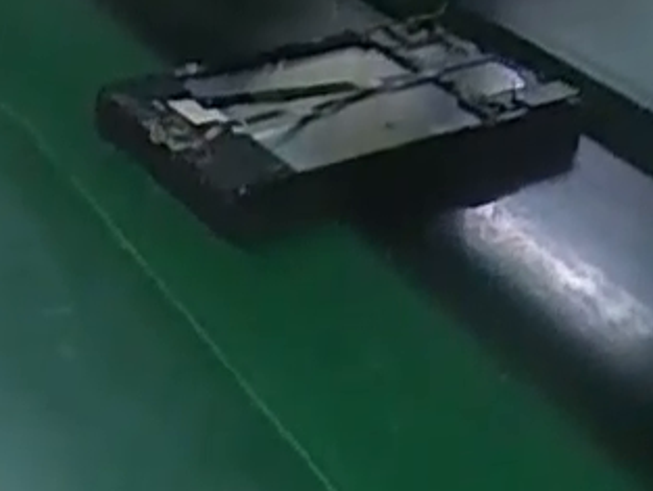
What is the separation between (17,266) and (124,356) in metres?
0.087

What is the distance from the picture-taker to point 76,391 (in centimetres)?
50.1

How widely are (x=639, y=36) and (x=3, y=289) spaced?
0.949 m

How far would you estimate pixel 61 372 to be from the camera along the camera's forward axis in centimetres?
50.8

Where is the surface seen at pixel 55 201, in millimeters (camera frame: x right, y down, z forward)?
(-135, -22, 610)

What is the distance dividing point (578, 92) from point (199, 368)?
0.307 meters

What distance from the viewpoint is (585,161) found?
704 millimetres

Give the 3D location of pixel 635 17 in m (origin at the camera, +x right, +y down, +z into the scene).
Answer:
(0.323, -0.238, 1.312)

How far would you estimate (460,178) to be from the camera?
2.216ft

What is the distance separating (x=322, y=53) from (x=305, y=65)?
1.4 cm

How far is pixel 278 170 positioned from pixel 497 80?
0.184 meters

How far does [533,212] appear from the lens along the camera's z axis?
670 millimetres

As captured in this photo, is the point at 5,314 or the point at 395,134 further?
the point at 395,134

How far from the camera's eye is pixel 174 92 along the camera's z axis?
0.670 meters

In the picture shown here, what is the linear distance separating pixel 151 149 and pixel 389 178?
124 millimetres

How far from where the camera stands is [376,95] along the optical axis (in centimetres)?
68.9

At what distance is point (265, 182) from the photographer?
60.1 cm

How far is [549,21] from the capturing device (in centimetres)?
129.7

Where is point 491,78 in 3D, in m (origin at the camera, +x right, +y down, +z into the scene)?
(0.096, -0.097, 0.728)
